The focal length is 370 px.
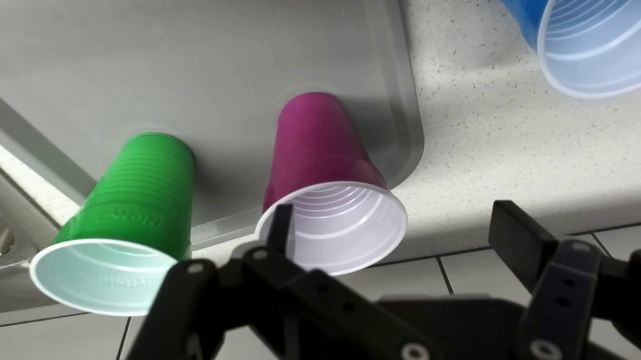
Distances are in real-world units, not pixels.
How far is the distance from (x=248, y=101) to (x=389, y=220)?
5.65 inches

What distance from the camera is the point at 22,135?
0.908ft

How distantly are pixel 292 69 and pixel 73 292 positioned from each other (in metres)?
0.216

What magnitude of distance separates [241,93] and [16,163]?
0.204 meters

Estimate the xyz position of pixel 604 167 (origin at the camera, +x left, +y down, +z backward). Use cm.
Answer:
(-30.0, -0.9, -39.1)

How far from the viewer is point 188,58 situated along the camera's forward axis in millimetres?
258

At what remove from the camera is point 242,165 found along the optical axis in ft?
1.085

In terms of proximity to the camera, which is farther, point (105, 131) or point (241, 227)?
point (241, 227)

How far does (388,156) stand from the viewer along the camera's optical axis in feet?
1.121

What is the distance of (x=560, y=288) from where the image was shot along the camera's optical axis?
86 millimetres

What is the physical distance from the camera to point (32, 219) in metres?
0.352

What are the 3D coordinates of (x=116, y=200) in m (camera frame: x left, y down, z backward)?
(0.130, 0.016, -0.228)

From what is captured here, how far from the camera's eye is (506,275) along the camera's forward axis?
0.447m

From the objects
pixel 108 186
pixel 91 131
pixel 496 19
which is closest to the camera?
pixel 108 186

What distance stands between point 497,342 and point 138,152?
0.878 feet

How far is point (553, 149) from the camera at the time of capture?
1.194ft

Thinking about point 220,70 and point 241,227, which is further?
point 241,227

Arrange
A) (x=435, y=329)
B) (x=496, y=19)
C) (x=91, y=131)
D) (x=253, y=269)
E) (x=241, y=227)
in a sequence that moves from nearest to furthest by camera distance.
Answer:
1. (x=435, y=329)
2. (x=253, y=269)
3. (x=496, y=19)
4. (x=91, y=131)
5. (x=241, y=227)

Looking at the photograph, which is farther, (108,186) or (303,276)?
(108,186)

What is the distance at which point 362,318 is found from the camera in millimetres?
79

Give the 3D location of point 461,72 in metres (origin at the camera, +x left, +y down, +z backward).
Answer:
(-0.111, -0.083, -0.293)

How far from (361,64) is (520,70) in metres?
0.133

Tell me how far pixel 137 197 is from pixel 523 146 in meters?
0.340
